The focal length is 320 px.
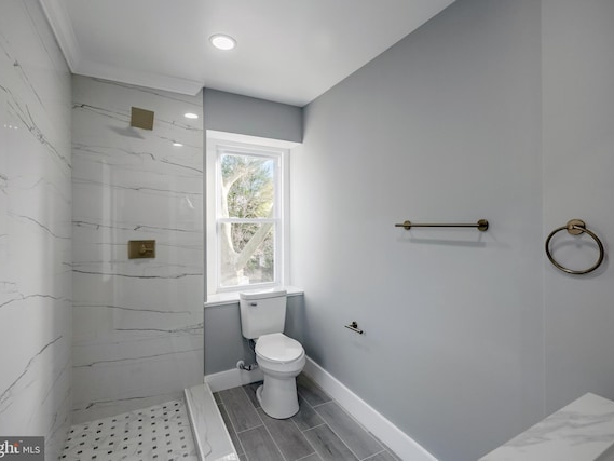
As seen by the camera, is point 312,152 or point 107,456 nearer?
point 107,456

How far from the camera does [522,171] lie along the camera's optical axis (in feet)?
4.14

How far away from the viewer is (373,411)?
2052mm

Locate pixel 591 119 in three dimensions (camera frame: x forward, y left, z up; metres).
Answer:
(1.03, -0.94, 0.37)

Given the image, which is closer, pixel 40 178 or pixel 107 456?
pixel 40 178

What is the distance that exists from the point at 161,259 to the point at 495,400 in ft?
7.28

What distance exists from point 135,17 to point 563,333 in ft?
7.85

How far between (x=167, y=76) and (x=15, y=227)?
1.54m

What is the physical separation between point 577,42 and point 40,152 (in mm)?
2205

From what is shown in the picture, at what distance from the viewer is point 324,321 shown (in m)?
2.63

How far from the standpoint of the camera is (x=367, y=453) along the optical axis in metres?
1.86

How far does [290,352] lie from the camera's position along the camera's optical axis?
2.29 meters

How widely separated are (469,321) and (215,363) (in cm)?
200

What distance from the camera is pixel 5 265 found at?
1.15m

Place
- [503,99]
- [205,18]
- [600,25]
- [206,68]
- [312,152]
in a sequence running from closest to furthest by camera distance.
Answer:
[600,25] → [503,99] → [205,18] → [206,68] → [312,152]

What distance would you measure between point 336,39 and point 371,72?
0.34 m

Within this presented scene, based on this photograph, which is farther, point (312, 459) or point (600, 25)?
point (312, 459)

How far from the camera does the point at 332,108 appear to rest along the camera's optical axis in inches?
96.9

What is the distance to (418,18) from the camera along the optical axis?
5.43 ft

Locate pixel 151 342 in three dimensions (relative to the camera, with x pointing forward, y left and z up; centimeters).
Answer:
(237, 113, -82)

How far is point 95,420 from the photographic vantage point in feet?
7.26

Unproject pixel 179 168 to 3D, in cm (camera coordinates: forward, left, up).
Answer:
(246, 96, 47)

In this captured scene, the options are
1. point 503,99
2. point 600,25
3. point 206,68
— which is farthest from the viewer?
point 206,68
